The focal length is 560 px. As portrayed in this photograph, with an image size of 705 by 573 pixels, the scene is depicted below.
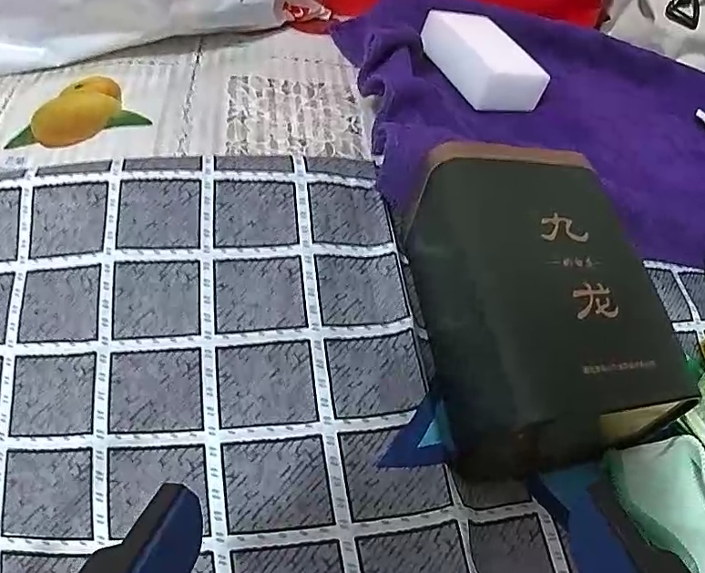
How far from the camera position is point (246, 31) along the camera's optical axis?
0.36 meters

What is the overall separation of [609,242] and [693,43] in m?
0.34

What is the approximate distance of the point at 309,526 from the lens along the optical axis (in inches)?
6.99

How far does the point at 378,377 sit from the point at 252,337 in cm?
5.2

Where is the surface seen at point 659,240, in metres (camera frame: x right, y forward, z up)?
(0.167, 0.273, 0.028)

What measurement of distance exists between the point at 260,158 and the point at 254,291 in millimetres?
71

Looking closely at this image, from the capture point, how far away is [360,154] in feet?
0.98

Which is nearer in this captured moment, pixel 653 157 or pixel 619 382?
pixel 619 382

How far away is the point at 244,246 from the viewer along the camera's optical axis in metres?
0.24

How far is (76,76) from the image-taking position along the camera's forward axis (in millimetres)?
313

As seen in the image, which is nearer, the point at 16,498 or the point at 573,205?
the point at 16,498

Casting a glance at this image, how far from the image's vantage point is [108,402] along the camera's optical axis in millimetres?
195

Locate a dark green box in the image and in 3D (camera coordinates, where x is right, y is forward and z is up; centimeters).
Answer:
(541, 304), at (6.1, 17.5, -0.5)

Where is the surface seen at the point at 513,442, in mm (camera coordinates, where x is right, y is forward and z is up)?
(50, 165, -48)

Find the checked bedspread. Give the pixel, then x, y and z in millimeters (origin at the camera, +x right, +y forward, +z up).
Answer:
(122, 368), at (-90, 203, -30)

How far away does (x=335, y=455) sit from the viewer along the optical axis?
194 mm

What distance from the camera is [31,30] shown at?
0.936 feet

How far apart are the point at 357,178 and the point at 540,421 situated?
6.16 inches
